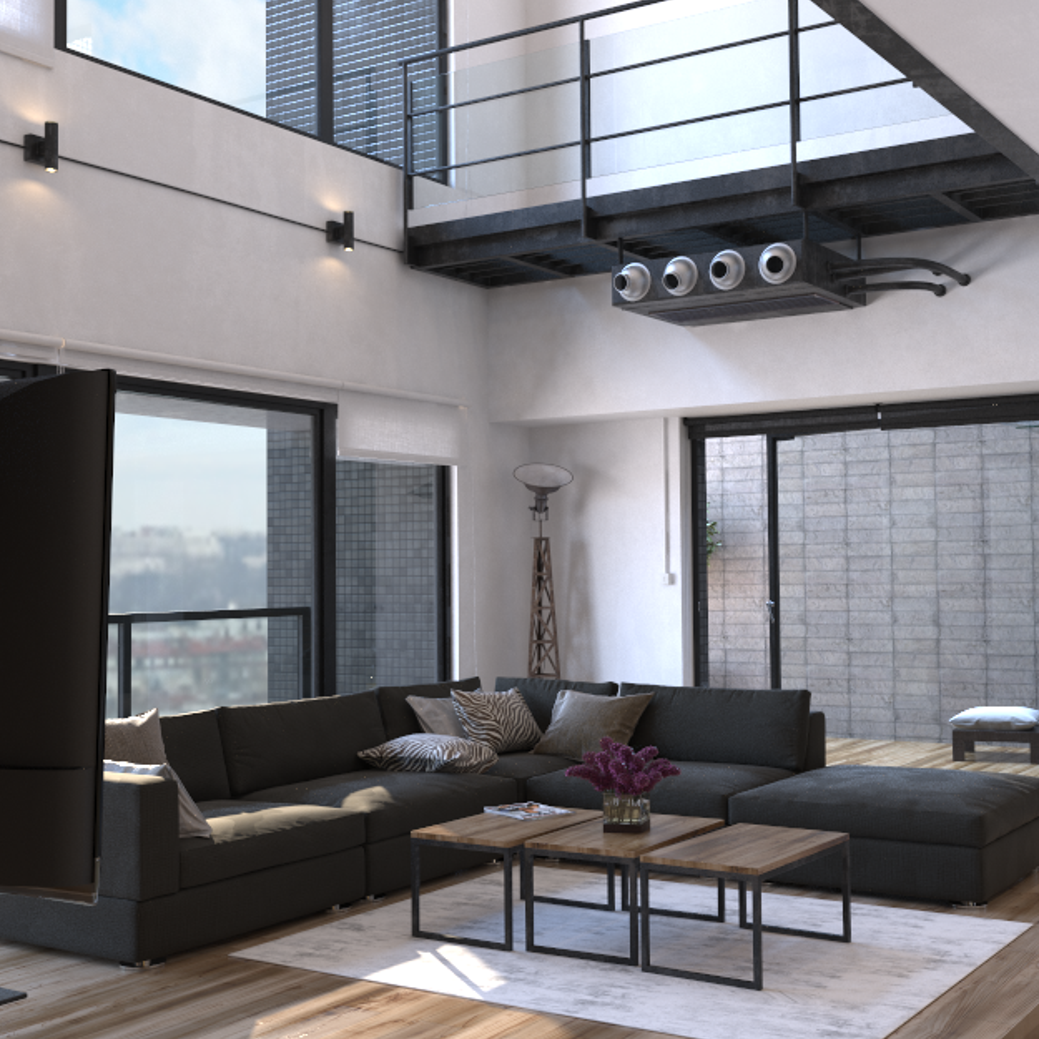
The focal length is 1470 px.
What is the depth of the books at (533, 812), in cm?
527.1
